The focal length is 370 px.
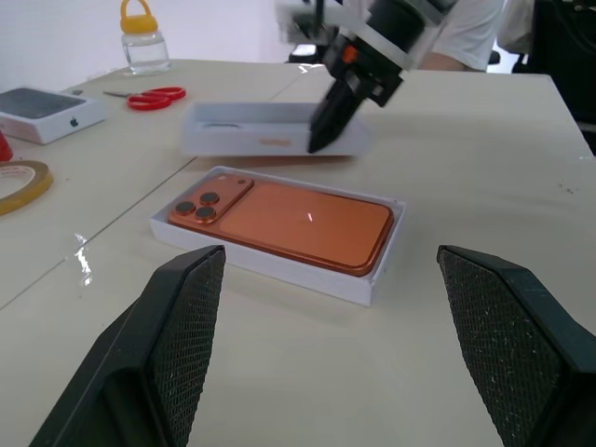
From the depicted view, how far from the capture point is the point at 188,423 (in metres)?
0.073

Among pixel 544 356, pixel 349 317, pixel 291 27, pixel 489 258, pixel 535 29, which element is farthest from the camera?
pixel 535 29

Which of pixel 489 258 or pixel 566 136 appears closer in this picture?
pixel 489 258

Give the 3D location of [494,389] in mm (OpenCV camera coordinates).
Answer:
(41, 34, 75)

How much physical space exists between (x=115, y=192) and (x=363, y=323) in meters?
0.275

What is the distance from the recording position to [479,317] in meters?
0.082

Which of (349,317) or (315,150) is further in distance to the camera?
(315,150)

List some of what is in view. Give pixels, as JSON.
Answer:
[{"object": "lid", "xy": [242, 130]}]

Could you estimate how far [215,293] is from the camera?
95 mm

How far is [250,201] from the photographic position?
297 millimetres

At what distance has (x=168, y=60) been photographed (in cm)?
73.6

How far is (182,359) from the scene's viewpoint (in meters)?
0.069

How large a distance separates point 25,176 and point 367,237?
14.36 inches

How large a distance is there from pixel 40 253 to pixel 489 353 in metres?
0.316

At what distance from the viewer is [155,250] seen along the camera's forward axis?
0.277 meters

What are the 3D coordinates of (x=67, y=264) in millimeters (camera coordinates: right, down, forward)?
(-171, 28, 268)

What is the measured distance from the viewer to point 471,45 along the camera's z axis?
33.47 inches
